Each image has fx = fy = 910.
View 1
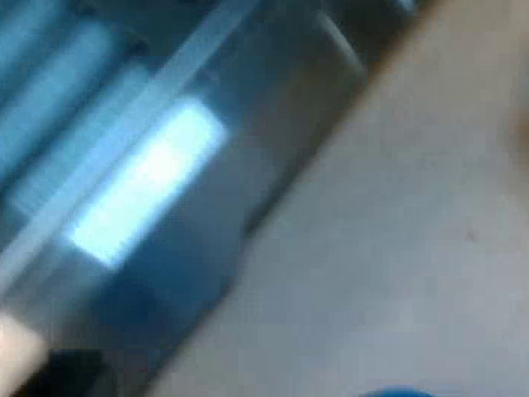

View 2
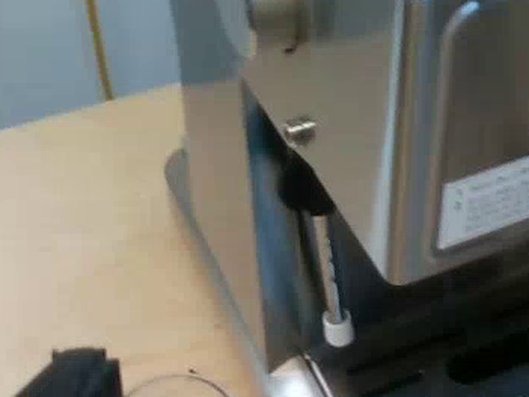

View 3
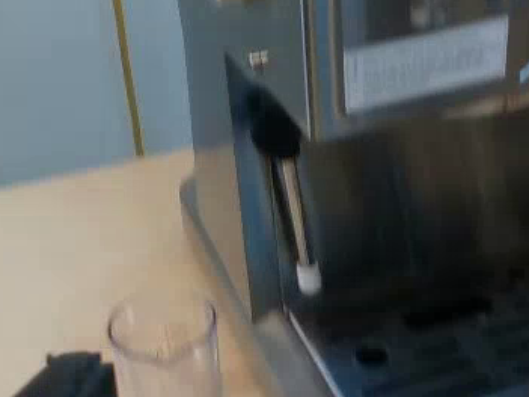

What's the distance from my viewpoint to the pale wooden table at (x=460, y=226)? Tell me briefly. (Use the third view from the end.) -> It's about 23.3 cm away.
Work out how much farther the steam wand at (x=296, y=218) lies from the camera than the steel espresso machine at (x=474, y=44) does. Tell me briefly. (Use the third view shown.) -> That's about 13.6 cm.
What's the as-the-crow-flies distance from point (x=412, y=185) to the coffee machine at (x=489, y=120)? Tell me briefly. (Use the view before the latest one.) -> Best guess: 2.5 cm.
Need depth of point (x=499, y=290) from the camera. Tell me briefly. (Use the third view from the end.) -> The camera is 22.6 cm from point (x=499, y=290).
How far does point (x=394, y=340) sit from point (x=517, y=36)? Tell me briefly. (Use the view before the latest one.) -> Straight line: 26.6 cm.
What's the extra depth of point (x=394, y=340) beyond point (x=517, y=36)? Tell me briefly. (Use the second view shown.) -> About 24.3 cm further away.
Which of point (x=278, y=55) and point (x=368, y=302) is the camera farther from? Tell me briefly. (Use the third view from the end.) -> Point (x=368, y=302), it's more distant.
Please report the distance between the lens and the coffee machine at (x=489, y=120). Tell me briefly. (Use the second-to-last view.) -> Roughly 21.8 cm.
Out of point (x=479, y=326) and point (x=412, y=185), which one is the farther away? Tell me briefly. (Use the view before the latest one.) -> It's point (x=479, y=326).
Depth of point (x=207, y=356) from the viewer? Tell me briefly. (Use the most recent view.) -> Its depth is about 43.5 cm.
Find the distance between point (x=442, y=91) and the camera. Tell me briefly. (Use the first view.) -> Looks like 24.7 cm.
